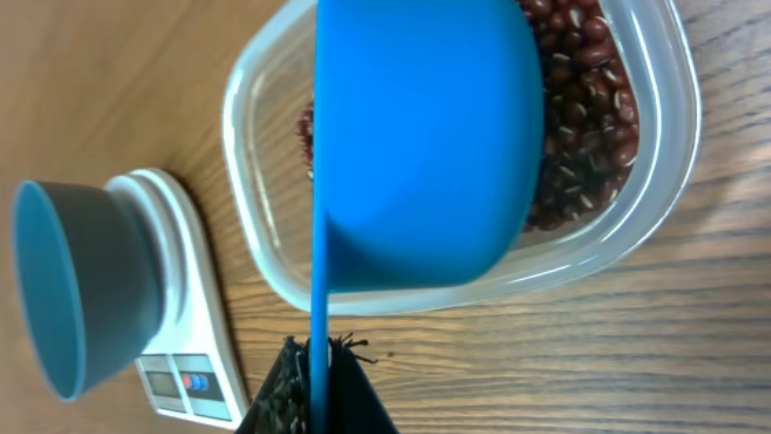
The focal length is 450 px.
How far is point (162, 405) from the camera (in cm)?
41.6
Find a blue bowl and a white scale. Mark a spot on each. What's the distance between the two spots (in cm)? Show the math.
Blue bowl: at (89, 287), depth ~ 28.0 cm
White scale: at (187, 363), depth ~ 36.3 cm
Offset across the image ~ 8.5 cm
Depth offset = 36.3 - 28.0 = 8.3 cm
Straight-line distance = sqrt(offset across the image**2 + depth offset**2) = sqrt(8.5**2 + 8.3**2) = 11.9 cm
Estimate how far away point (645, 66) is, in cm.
10.8
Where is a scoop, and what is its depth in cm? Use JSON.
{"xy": [428, 85], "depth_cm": 8.8}
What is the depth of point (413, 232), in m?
0.09
